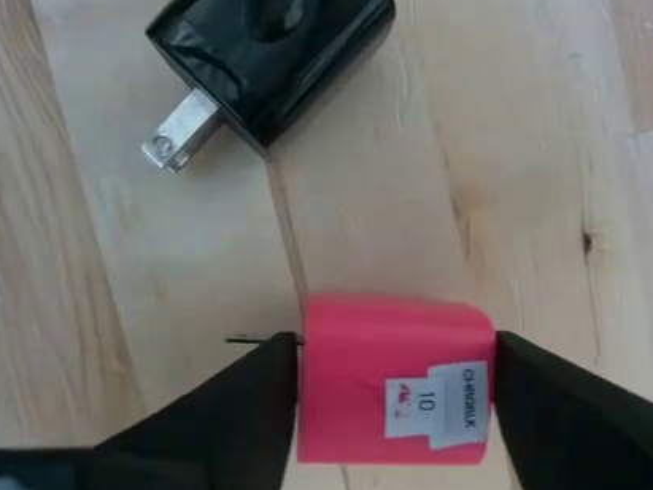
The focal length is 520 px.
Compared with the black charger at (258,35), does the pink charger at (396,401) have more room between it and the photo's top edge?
Yes.
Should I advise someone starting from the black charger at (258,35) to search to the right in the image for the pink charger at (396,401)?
Yes.
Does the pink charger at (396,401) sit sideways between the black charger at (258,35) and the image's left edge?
No.
